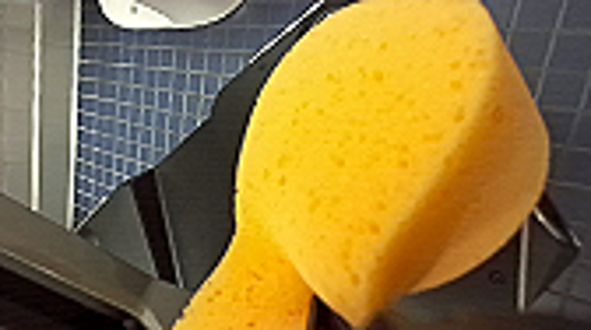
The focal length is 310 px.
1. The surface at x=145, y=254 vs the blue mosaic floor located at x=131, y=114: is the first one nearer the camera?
Yes
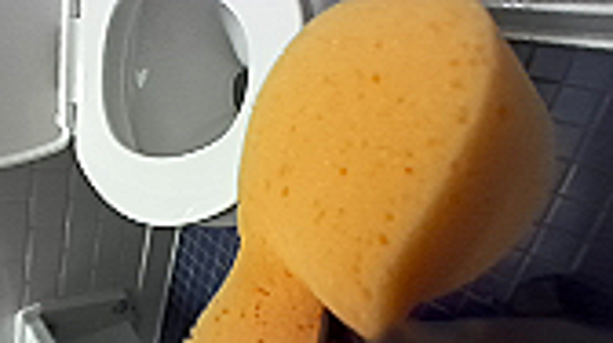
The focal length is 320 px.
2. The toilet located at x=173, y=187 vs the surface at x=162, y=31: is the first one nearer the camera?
Yes
